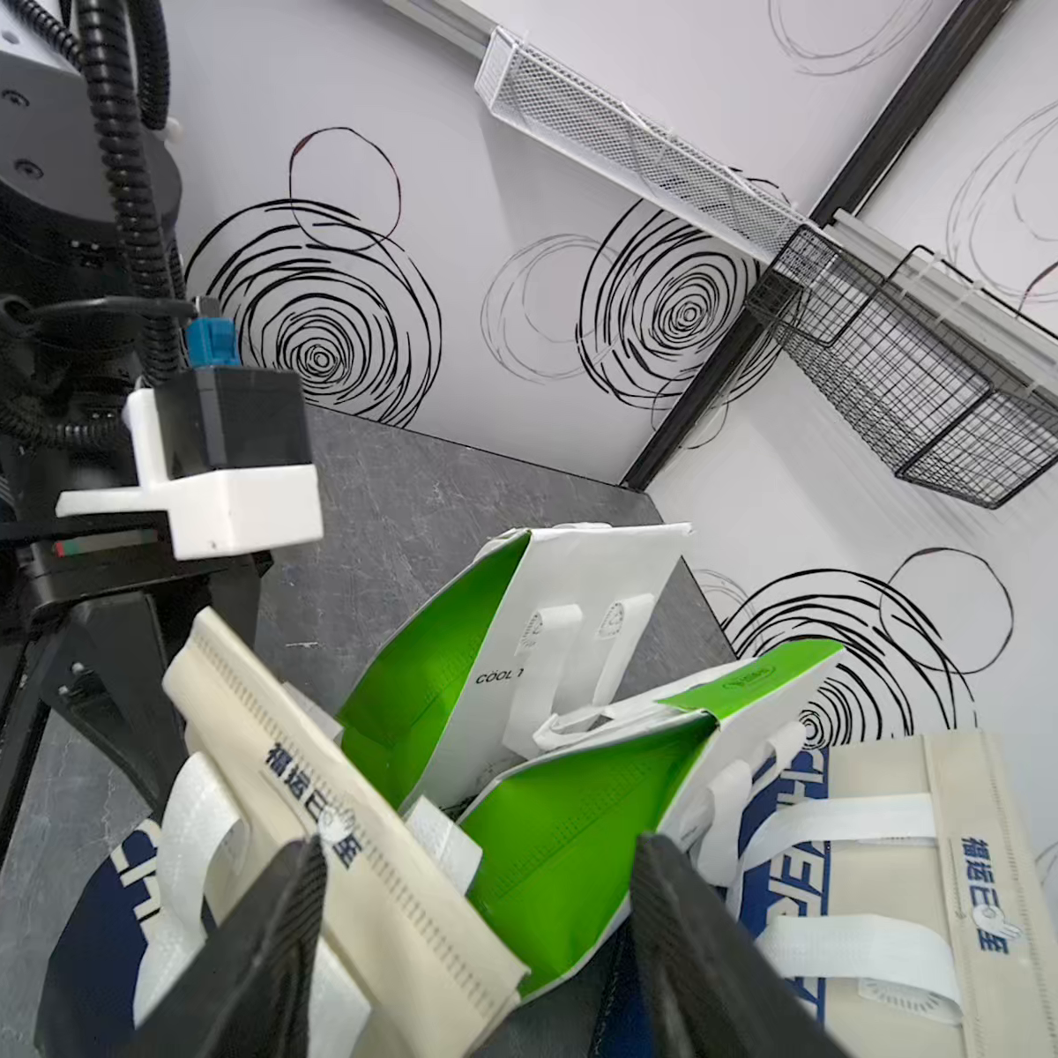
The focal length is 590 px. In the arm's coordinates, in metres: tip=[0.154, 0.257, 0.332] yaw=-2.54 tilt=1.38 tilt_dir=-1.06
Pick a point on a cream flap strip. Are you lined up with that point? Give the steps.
Cream flap strip: pixel (434, 972)
Going straight down, the gripper lands at: (368, 987)
Error right in the image ≈ 0.011 m
Error up in the image ≈ 0.001 m
Image right, in the arm's axes = (cos(yaw), sin(yaw)) = (cos(-2.54), sin(-2.54)) = (-0.824, -0.566)
Image up, in the arm's axes = (-sin(yaw), cos(yaw)) = (0.566, -0.824)
Move = error right × image right + error up × image up = 0.011 × (-0.824, -0.566) + 0.001 × (0.566, -0.824) = (-0.008, -0.007) m
Target = tip + move = (0.154, 0.257) + (-0.008, -0.007) = (0.146, 0.250) m
Length of the move = √((-0.008)² + (-0.007)²) = 0.011 m
Lined up (within 0.02 m)? 0.011 < 0.02, so yes
